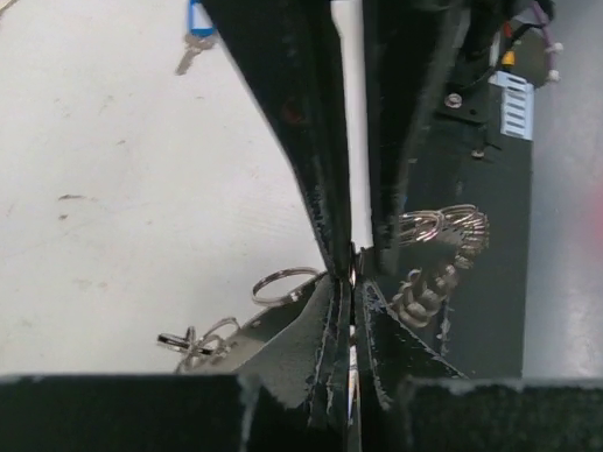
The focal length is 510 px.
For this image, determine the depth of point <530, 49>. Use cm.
48.8 centimeters
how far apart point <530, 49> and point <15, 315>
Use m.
0.500 meters
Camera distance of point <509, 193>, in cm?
42.5 centimeters
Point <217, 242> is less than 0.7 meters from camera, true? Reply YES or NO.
YES
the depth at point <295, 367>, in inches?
3.2 inches
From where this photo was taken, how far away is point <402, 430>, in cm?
3.7 centimeters
